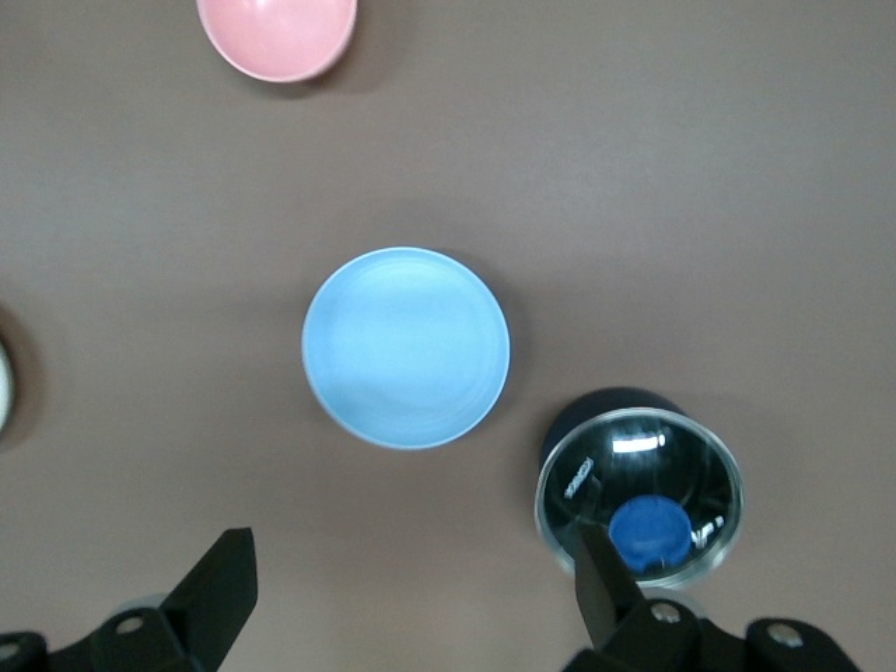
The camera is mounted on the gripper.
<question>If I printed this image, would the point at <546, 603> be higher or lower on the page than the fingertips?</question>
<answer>lower</answer>
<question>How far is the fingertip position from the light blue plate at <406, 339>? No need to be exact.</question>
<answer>38 centimeters</answer>
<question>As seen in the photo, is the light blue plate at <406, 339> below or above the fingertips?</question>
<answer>above</answer>
